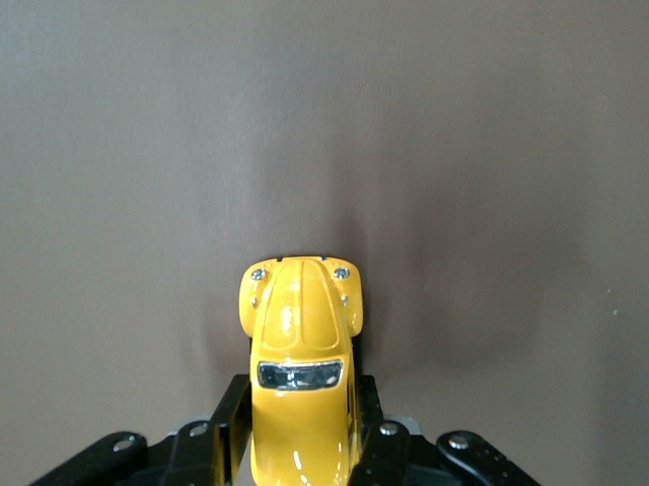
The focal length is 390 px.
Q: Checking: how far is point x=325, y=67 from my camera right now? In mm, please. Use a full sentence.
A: From the viewpoint of this photo, point x=325, y=67 is 151 millimetres away.
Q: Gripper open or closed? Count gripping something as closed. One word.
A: Closed
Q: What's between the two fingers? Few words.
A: a yellow toy car
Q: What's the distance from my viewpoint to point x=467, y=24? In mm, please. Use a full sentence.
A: Point x=467, y=24 lies at roughly 148 millimetres from the camera.
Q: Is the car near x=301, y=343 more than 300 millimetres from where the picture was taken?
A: no
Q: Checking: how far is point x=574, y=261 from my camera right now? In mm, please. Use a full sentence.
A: The camera is separated from point x=574, y=261 by 159 millimetres.
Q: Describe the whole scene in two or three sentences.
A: A glossy yellow toy car sits between two black gripper fingers at the bottom of the view. Behind it is a plain grey-brown surface with soft shadows and a couple of tiny light specks on the right. Nothing else is in view.
